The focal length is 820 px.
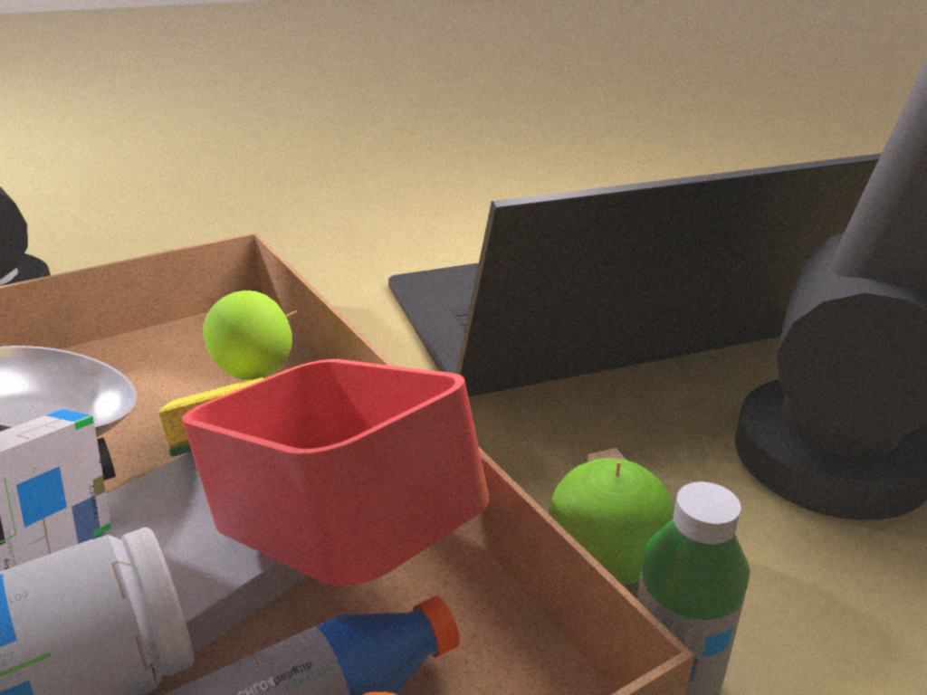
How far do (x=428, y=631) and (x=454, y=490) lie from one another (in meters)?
0.08

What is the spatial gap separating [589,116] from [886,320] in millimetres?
1050

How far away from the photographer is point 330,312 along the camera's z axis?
2.255ft

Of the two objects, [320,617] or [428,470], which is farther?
[320,617]

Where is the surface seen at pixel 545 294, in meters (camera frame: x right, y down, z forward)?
(0.062, -0.040, 0.625)

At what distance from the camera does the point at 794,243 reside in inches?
26.61

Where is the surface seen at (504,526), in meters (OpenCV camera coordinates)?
(0.026, 0.112, 0.515)

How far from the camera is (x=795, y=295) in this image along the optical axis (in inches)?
23.14

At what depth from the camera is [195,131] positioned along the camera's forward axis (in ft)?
4.56

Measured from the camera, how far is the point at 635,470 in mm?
511

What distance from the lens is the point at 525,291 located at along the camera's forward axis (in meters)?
0.61

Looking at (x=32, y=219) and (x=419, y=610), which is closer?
(x=419, y=610)

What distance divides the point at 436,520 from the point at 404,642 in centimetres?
6.7

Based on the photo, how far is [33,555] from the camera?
473 mm

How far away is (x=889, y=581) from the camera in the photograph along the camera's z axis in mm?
528

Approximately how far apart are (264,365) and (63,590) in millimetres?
256
